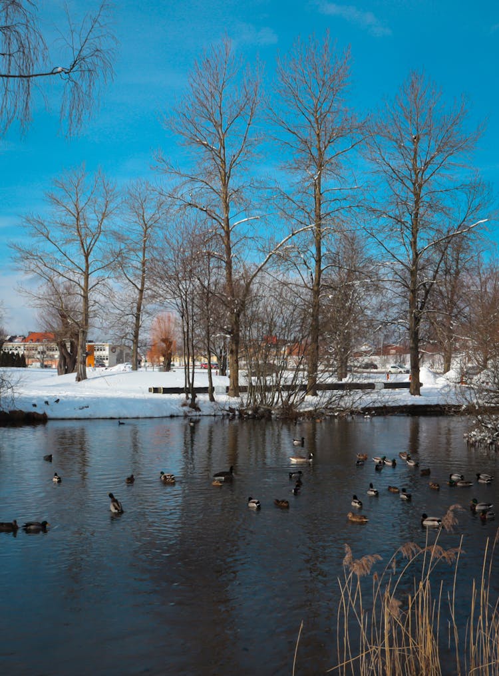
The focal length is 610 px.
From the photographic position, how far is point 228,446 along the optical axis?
21.5 meters

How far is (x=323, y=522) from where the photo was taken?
11.9m

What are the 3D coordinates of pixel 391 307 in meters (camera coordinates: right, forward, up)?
(9.55, 40.69, 2.03)

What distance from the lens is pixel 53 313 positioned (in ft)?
207

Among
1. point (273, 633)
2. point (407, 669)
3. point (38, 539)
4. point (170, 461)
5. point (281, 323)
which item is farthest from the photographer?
point (281, 323)

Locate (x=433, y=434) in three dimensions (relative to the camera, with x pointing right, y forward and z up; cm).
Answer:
(763, 2511, -399)

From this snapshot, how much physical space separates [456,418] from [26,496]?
949 inches

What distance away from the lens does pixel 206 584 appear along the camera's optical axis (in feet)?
28.9

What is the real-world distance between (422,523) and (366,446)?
1013 cm

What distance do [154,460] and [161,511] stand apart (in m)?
5.88

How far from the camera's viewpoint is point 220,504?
13.2m

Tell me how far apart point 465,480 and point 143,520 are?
8.28 metres

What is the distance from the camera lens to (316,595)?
8.46 metres

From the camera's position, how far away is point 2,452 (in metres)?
19.6

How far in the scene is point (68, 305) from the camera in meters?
60.0

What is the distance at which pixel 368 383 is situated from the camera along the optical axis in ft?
135

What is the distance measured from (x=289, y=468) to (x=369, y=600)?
9.04 metres

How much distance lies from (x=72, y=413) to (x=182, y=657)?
81.6ft

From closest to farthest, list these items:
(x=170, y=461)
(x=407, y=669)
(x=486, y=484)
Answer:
(x=407, y=669) < (x=486, y=484) < (x=170, y=461)

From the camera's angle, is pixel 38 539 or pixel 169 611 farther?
pixel 38 539

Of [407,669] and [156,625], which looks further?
[156,625]

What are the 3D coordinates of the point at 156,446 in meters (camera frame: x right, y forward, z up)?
(-3.24, 21.14, -3.78)

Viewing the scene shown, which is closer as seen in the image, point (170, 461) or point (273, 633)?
point (273, 633)
